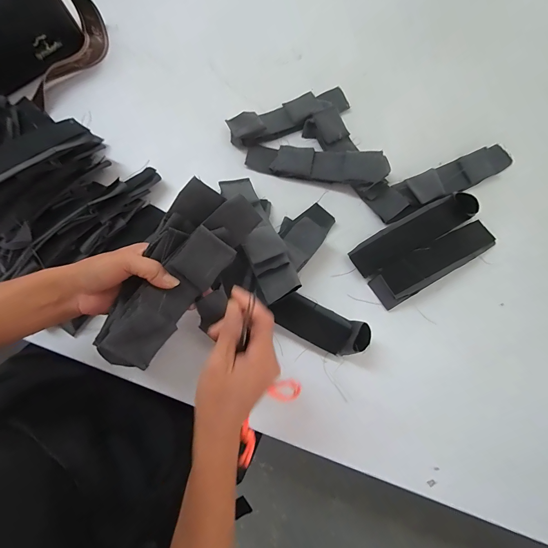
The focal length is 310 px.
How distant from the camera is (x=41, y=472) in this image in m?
0.285

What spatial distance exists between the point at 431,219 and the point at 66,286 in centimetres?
44.1

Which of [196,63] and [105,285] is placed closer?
[105,285]

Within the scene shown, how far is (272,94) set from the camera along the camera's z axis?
53.8cm

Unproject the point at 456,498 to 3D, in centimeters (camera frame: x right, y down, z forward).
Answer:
(21.3, 26.1, 36.2)

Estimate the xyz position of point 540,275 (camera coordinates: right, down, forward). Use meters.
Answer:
(0.394, 0.002, 0.459)

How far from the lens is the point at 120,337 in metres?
0.281

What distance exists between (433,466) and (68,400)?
17.94 inches

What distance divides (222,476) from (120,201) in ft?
1.122

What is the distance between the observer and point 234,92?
1.756 ft

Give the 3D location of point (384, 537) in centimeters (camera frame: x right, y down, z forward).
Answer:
(35.3, 83.7, 98.8)

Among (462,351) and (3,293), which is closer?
(3,293)

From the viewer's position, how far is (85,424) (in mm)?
378

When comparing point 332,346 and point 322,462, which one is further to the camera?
point 322,462

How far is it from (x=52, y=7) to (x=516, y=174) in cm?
73.0

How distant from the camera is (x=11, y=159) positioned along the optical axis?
1.152 feet

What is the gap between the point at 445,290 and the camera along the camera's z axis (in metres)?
0.431

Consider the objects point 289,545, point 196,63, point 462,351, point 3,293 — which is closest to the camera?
point 3,293

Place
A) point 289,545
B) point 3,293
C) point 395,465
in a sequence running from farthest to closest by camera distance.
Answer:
point 289,545
point 395,465
point 3,293

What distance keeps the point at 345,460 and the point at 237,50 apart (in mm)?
636

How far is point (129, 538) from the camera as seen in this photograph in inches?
13.29

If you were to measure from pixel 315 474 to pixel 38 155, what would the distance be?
1115mm

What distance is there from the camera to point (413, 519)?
39.71 inches
